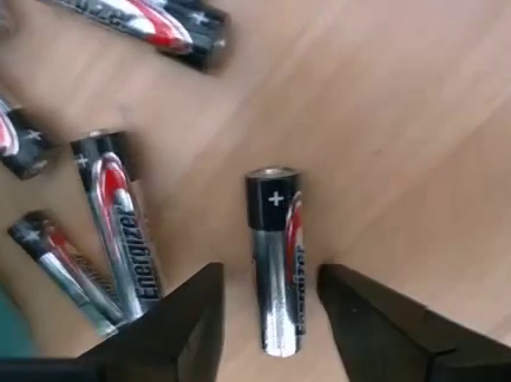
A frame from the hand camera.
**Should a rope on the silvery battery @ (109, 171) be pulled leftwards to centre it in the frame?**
no

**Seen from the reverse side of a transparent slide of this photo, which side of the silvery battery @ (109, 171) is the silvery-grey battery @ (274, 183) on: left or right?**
left

